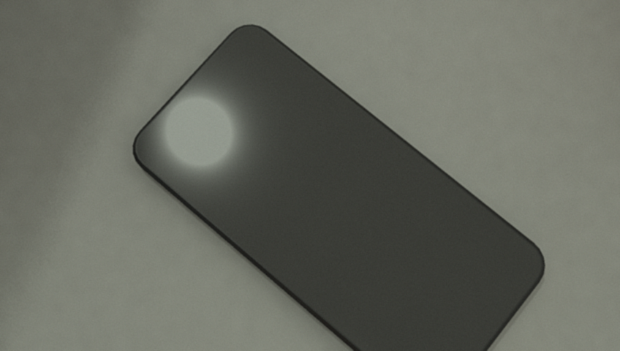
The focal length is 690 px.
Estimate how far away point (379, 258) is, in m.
0.24
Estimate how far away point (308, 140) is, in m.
0.25
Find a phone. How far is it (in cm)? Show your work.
Location: (335, 203)
Endpoints: (180, 87), (496, 338)
Apparent span = sqrt((496 - 180)**2 + (338 - 87)**2) = 404 px
Real span ~ 14.5 cm
Distance = focal length * real span / apparent span = 690 * 14.5 / 404 = 24.8 cm
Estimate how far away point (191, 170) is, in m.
0.25
